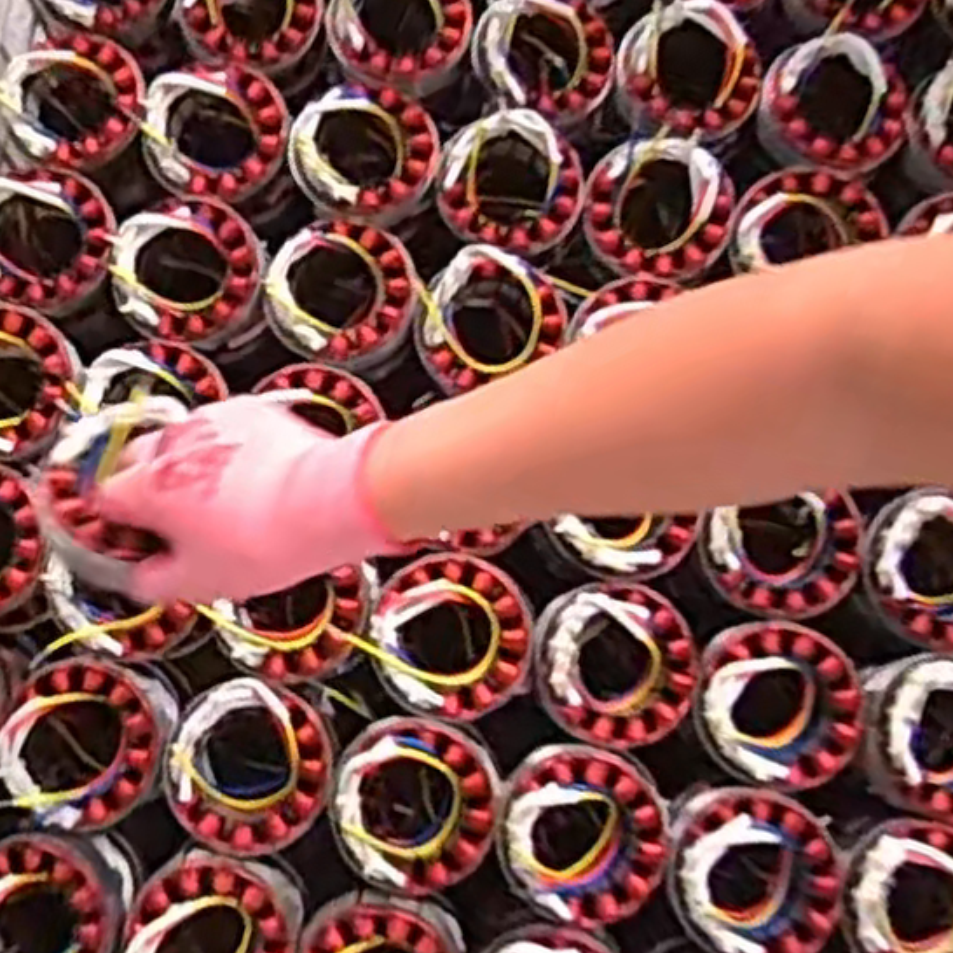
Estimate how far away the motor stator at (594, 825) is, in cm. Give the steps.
Edge pixels: (583, 745), (583, 926)
True span ≈ 9.6 cm
Span in the image = 926 − 745 = 181 px
Focal length ≈ 1250 px
Depth = focal length × true span ÷ span in the image = 1250 × 9.6 ÷ 181 = 66.3 cm
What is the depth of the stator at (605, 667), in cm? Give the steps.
Edge pixels: (618, 583), (618, 751)
True span ≈ 9.1 cm
Span in the image = 751 − 583 = 168 px
Depth = focal length × true span ÷ span in the image = 1250 × 9.1 ÷ 168 = 67.7 cm
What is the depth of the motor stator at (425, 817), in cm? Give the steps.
Edge pixels: (415, 717), (415, 895)
True span ≈ 9.6 cm
Span in the image = 895 − 717 = 178 px
Depth = focal length × true span ÷ span in the image = 1250 × 9.6 ÷ 178 = 67.4 cm
